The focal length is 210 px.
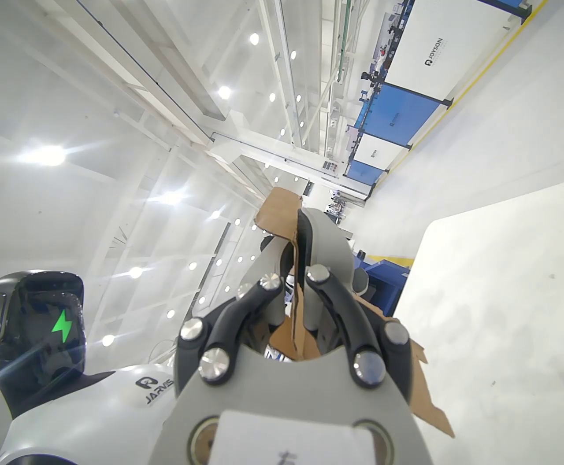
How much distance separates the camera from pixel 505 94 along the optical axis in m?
1.852

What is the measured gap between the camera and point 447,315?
1.733ft

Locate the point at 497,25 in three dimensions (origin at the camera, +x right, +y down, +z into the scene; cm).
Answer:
(213.9, -203.4, 198.0)

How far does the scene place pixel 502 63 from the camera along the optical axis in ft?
6.728

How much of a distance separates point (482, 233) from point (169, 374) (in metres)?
0.793

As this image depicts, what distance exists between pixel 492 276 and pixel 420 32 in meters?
3.262

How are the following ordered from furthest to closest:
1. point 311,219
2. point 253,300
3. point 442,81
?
point 442,81, point 311,219, point 253,300

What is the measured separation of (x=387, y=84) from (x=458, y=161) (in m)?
1.831

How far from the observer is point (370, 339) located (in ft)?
0.217

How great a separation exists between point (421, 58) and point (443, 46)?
0.293 metres

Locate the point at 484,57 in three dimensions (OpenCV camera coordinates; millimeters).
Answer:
(2269, -1936, 2346)

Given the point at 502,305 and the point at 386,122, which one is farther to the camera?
the point at 386,122

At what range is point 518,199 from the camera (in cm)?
46.4

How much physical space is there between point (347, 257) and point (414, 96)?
4.190 meters

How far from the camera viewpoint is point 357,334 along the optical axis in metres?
0.068

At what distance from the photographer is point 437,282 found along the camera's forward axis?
632mm

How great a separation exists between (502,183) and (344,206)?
509.9 centimetres

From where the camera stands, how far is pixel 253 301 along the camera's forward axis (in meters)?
0.080

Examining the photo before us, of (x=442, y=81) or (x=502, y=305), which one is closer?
(x=502, y=305)

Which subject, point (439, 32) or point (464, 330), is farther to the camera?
point (439, 32)

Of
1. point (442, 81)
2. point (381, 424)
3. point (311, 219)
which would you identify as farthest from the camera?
point (442, 81)

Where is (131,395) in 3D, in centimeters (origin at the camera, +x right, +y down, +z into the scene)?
(-25.6, 27.8, 29.9)

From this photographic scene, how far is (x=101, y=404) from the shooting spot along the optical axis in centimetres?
27.6
